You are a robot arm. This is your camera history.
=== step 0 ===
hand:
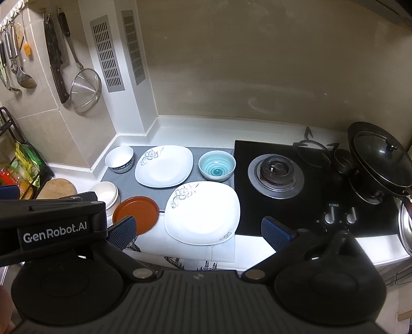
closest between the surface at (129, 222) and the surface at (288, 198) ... surface at (129, 222)
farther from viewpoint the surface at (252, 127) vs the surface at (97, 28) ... surface at (252, 127)
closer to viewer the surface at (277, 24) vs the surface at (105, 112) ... surface at (277, 24)
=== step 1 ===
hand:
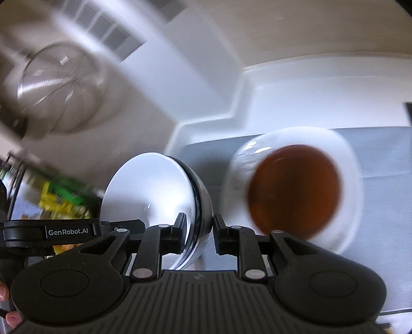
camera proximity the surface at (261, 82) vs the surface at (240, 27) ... surface at (240, 27)
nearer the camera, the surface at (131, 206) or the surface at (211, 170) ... surface at (131, 206)
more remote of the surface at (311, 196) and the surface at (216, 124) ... surface at (216, 124)
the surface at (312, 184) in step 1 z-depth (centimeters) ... 23.8
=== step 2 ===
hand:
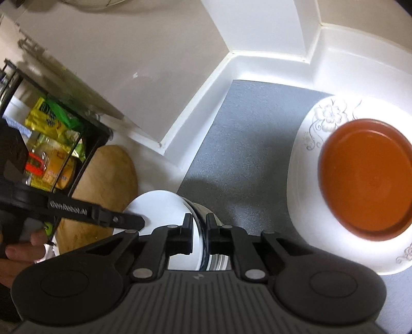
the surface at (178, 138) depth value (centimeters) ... 29.2
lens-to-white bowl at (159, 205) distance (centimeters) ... 19.0
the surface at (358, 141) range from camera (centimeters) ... 17.9
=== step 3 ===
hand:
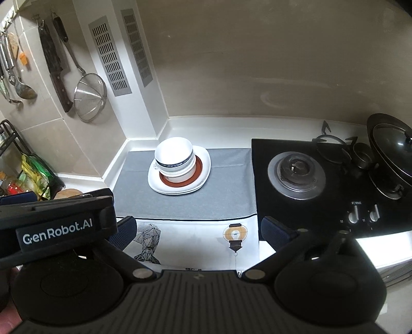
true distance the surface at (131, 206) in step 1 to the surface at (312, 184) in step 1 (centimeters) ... 23.7
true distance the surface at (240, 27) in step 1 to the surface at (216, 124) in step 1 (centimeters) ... 21.9
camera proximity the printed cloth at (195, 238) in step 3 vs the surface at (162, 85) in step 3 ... printed cloth at (195, 238) in step 3
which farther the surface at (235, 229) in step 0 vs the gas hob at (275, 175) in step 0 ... gas hob at (275, 175) in step 0
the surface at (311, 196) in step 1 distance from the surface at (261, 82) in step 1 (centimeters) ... 29.7
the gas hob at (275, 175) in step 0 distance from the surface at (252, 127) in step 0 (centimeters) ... 28.9
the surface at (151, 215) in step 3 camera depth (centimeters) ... 56.2
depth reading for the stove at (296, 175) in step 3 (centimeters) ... 53.6
